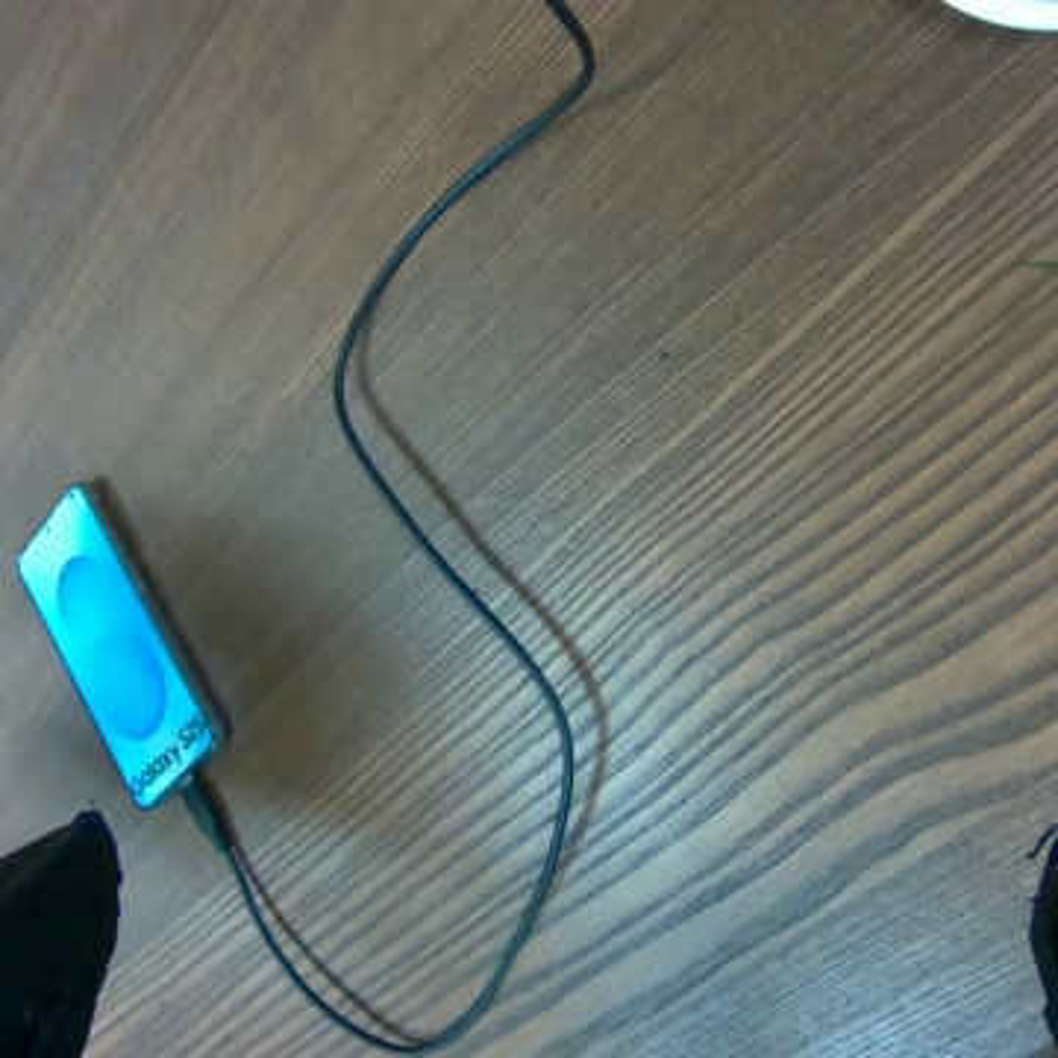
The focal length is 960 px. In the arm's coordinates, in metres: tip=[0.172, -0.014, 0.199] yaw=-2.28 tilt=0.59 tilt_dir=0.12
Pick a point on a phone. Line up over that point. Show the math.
Phone: at (119, 648)
Going straight down, the gripper lands at: (894, 615)
Error right in the picture ≈ -0.340 m
Error up in the picture ≈ -0.037 m
Picture right, in the arm's axes = (cos(yaw), sin(yaw)) = (cos(-2.28), sin(-2.28)) = (-0.651, -0.759)
Picture up, in the arm's axes = (-sin(yaw), cos(yaw)) = (0.759, -0.651)
Move = error right × picture right + error up × picture up = -0.340 × (-0.651, -0.759) + (-0.037) × (0.759, -0.651) = (0.193, 0.282) m
Goal = tip + move = (0.172, -0.014) + (0.193, 0.282) = (0.365, 0.268) m
Distance to move = √(0.193² + 0.282²) = 0.342 m
Lined up before the move (within 0.02 m)? 0.342 ≥ 0.02, so no
